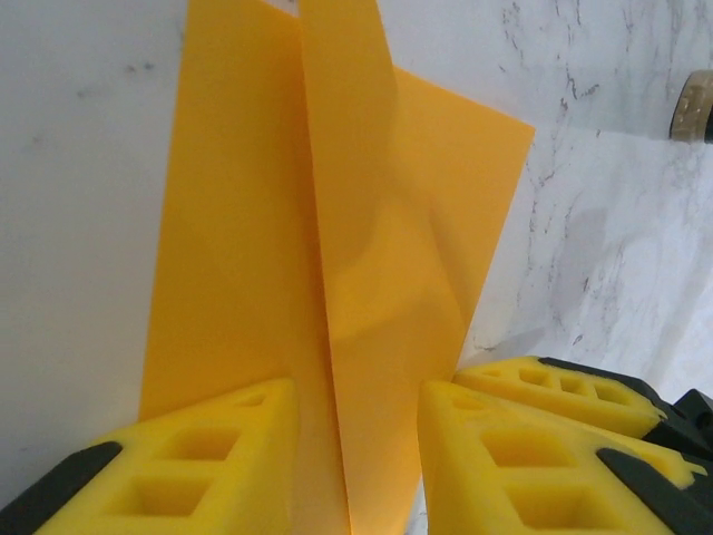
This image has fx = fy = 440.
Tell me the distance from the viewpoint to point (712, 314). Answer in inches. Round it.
Around 23 inches
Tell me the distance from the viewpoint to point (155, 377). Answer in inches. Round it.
Around 3 inches
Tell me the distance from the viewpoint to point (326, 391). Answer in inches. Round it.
Around 4 inches
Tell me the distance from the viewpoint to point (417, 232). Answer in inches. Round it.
Around 4 inches
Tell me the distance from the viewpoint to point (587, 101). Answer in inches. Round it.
Around 6 inches
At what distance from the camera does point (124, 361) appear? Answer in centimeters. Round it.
Around 6 centimeters
